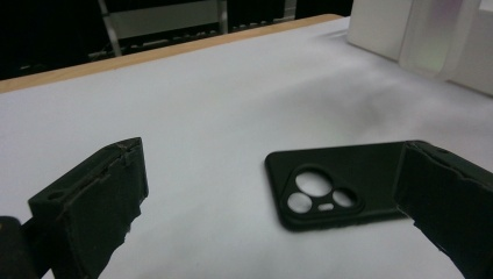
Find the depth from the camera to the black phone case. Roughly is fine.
21 cm
